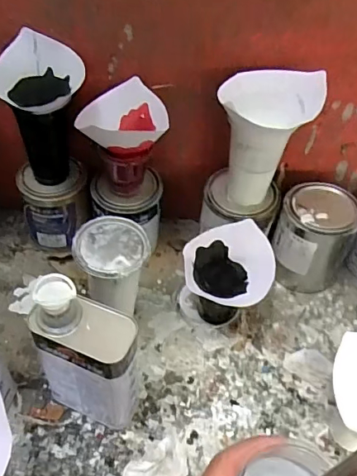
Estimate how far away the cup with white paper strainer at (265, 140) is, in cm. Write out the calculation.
Opposite edges: (256, 69), (256, 205)
Physical size ≈ 17.8 cm
Size in the image = 205 - 69 = 136 px
Focal length ≈ 470 px
Distance = focal length * physical size / size in the image = 470 * 17.8 / 136 = 61.5 cm
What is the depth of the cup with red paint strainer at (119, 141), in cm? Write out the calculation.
Opposite edges: (87, 104), (138, 188)
Physical size ≈ 14.1 cm
Size in the image = sqrt((138 - 87)^2 + (188 - 104)^2) = 98 px
Distance = focal length * physical size / size in the image = 470 * 14.1 / 98 = 67.6 cm
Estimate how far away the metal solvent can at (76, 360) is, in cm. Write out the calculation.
Opposite edges: (39, 277), (126, 426)
Physical size ≈ 20.2 cm
Size in the image = sqrt((126 - 39)^2 + (426 - 277)^2) = 173 px
Distance = focal length * physical size / size in the image = 470 * 20.2 / 173 = 54.9 cm
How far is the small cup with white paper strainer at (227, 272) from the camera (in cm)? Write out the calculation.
Opposite edges: (226, 224), (226, 324)
Physical size ≈ 14.2 cm
Size in the image = 324 - 224 = 100 px
Distance = focal length * physical size / size in the image = 470 * 14.2 / 100 = 66.7 cm
